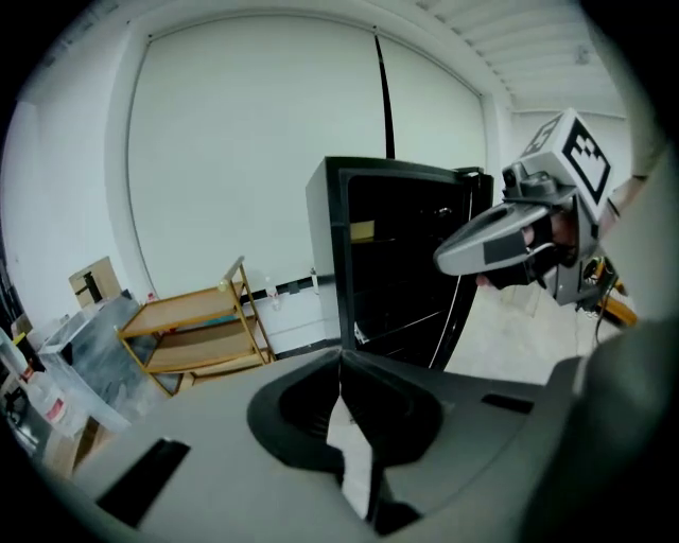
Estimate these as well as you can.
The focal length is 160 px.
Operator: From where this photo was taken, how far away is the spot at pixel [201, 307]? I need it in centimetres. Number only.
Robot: 55.5
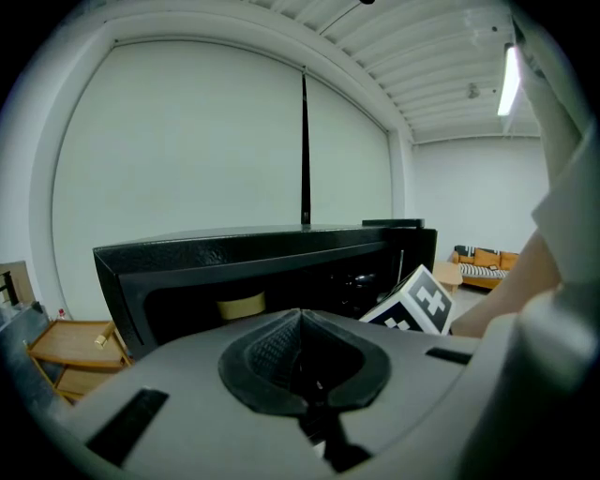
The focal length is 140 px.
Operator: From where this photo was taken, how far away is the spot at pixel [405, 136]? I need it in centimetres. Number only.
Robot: 199.0
